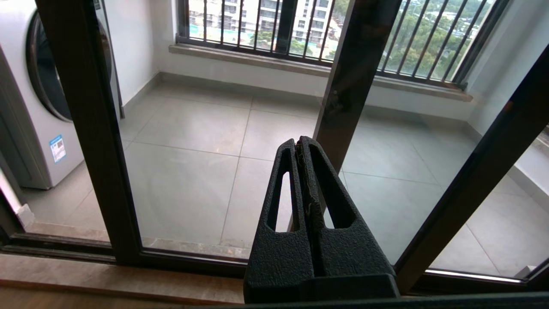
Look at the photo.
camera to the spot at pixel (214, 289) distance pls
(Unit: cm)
92.5

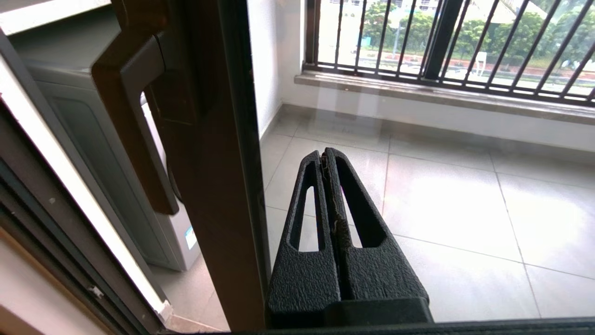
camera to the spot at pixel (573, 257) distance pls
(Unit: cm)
124.6

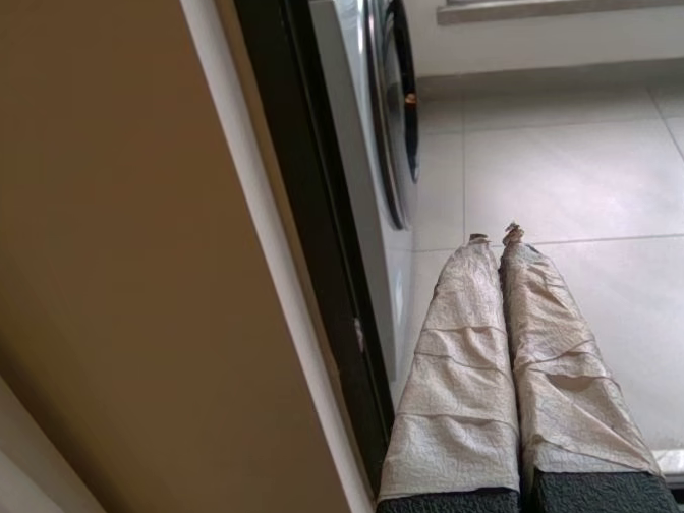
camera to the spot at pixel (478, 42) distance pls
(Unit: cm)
202.7

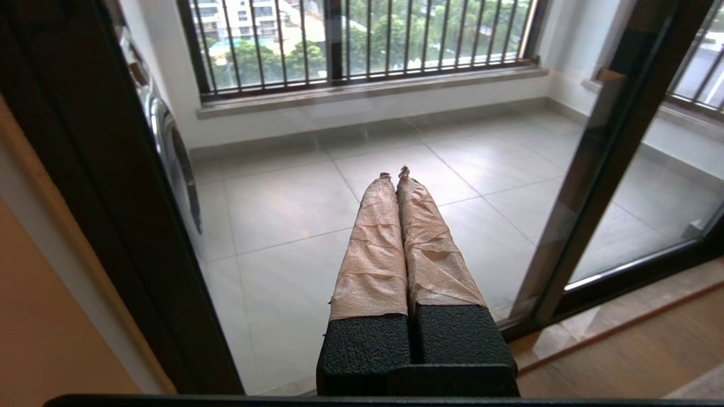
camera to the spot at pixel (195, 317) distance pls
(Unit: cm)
56.7

